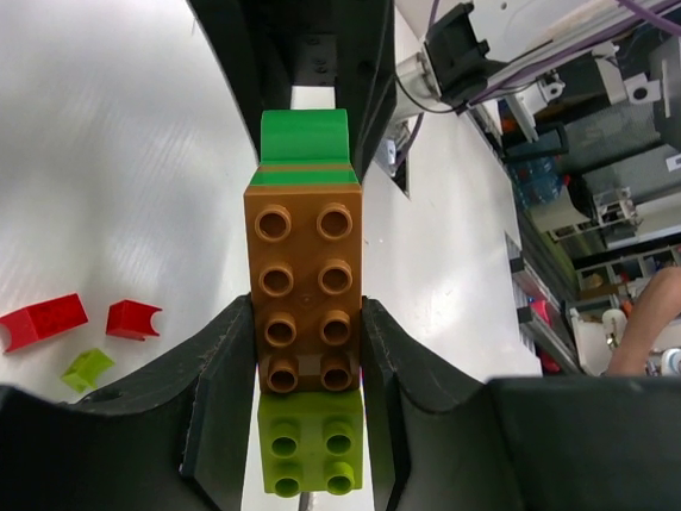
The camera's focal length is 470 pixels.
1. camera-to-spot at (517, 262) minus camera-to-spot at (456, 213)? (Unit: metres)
0.172 m.
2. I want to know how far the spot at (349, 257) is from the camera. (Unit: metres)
0.128 m.
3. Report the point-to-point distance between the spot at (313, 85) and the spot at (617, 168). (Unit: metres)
5.706 m.
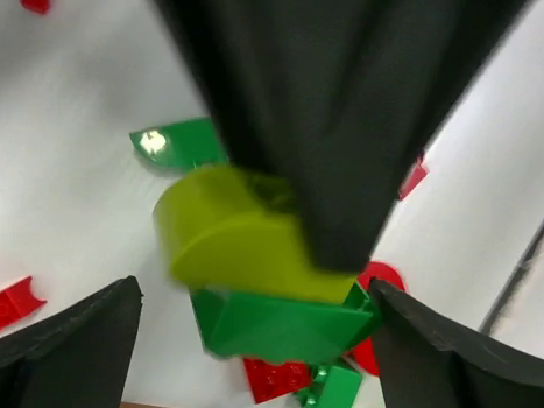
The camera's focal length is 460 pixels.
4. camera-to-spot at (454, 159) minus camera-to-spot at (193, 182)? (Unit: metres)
0.159 m.
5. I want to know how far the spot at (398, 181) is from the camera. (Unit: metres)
0.098 m.
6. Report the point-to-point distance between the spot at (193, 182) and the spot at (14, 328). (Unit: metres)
0.163 m.
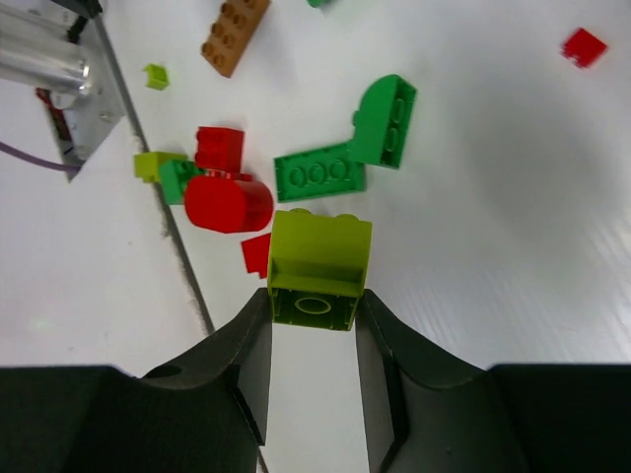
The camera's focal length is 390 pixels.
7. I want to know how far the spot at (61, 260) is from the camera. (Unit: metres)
0.454 m.
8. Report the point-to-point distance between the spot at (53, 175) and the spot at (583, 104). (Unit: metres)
0.515 m.
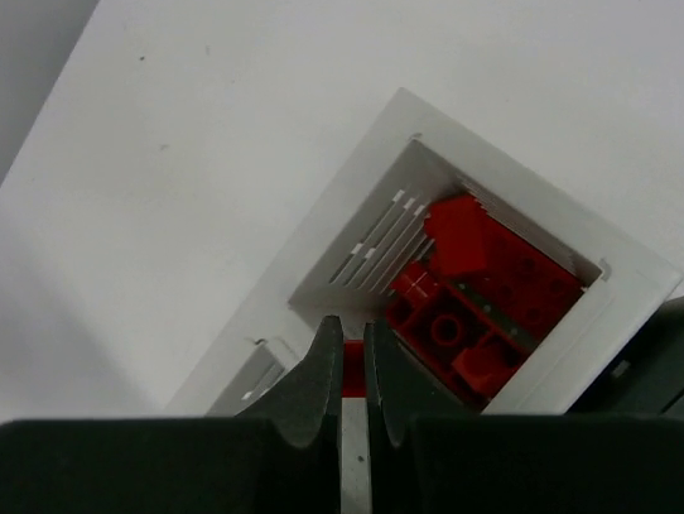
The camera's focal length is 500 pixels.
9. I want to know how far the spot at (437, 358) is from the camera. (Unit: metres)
0.220 m.
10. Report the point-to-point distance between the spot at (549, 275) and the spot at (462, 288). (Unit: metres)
0.039 m.
